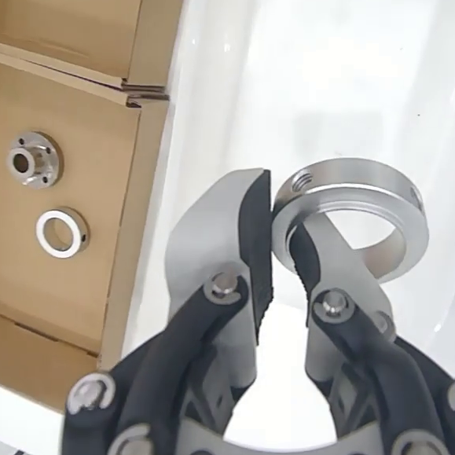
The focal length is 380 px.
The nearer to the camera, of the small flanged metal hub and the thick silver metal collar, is the thick silver metal collar.
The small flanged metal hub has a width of 4.8 cm.
